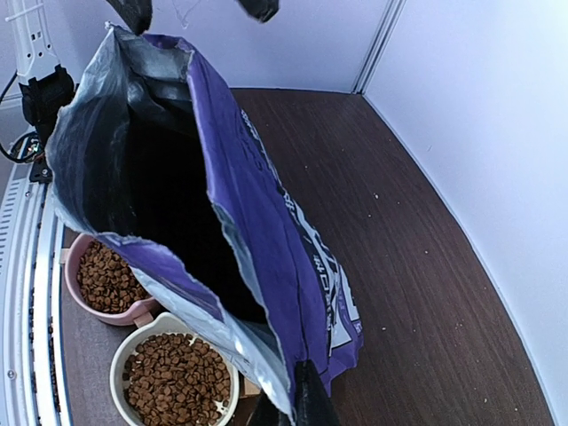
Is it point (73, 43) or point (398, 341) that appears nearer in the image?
point (398, 341)

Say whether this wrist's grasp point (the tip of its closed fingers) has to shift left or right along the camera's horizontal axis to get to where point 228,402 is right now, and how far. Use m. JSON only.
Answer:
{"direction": "left", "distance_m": 0.061}

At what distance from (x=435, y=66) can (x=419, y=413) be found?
681 mm

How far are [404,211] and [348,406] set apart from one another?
1.183ft

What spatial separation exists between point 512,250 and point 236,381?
537mm

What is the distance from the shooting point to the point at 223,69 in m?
0.66

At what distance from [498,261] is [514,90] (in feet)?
1.10

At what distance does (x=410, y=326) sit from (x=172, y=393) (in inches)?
12.96

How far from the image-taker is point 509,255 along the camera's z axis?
0.47m

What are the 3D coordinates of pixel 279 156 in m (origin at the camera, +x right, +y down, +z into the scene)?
(-0.017, -0.098, 0.543)

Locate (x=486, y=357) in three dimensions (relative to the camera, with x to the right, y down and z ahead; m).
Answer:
(0.330, 0.243, 0.384)

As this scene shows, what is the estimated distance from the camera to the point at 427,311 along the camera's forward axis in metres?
0.42

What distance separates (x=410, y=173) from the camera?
62.1 centimetres

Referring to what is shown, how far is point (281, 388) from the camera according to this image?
0.07 meters

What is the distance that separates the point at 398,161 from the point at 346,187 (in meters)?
0.18

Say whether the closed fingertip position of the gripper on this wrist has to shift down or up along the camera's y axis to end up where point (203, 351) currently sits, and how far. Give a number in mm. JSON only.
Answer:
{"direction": "down", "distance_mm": 92}

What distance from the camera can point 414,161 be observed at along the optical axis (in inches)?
25.86

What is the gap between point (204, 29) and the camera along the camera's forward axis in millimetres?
565

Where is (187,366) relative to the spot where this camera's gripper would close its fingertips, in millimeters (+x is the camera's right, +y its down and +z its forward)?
(-103, 102, 171)

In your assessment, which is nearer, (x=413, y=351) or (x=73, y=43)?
(x=413, y=351)

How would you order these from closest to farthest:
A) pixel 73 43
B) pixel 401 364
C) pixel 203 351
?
pixel 203 351 → pixel 401 364 → pixel 73 43

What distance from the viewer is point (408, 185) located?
0.59 meters

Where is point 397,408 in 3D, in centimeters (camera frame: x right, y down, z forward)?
(14.0, 25.5, 31.4)

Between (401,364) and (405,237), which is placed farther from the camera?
(405,237)

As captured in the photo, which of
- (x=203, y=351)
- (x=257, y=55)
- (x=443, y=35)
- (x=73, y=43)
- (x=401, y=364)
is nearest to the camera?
(x=203, y=351)

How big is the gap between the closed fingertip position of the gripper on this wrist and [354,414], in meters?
0.29

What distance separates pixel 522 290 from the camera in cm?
44.9
